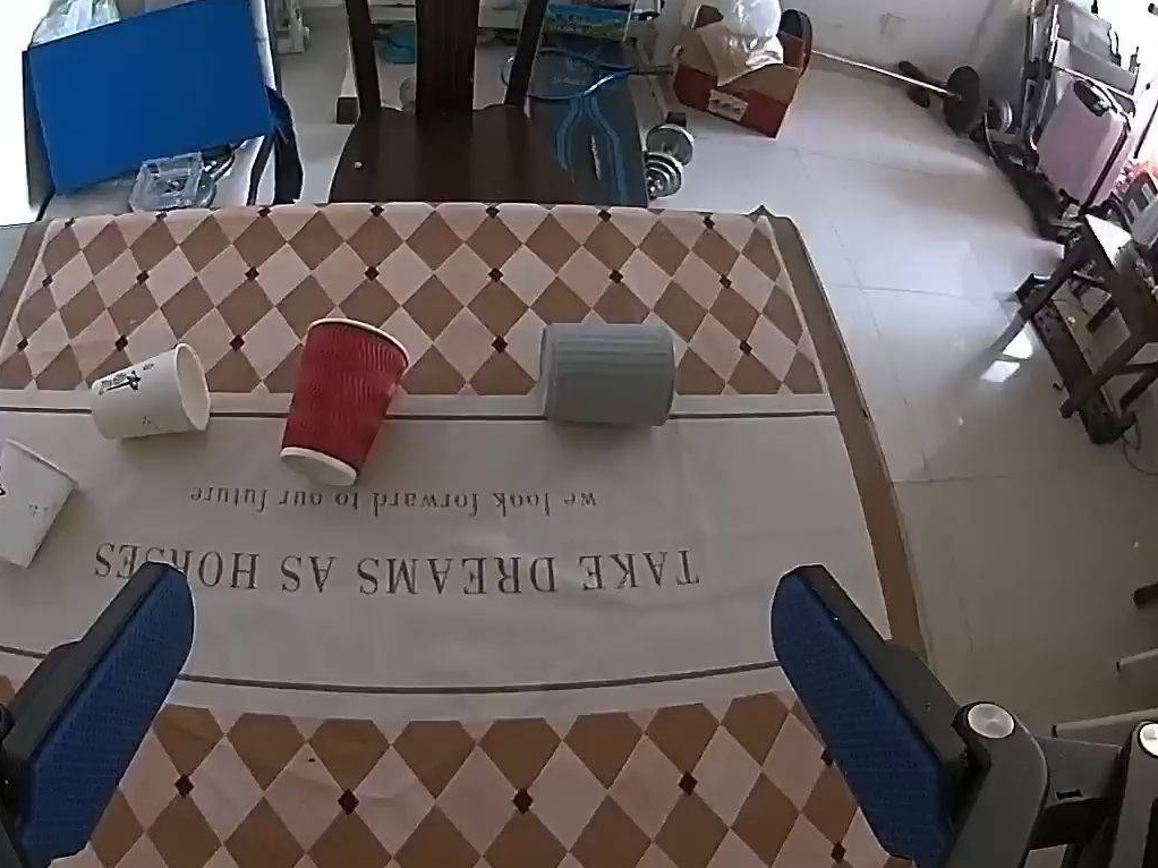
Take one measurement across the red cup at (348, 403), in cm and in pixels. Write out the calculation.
Actual size ≈ 7.5 cm
Edge pixels: (294, 390), (387, 413)
Size in pixels = sqrt((387 - 294)^2 + (413 - 390)^2) = 96 px
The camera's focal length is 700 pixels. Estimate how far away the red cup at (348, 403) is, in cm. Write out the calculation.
Distance from the camera = focal length * actual size / size in pixels = 700 * 7.5 / 96 = 54.7 cm
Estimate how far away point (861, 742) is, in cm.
7.6
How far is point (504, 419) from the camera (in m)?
0.601
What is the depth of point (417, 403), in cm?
60.5
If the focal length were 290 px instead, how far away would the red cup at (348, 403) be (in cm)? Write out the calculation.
Distance from the camera = focal length * actual size / size in pixels = 290 * 7.5 / 96 = 22.7 cm
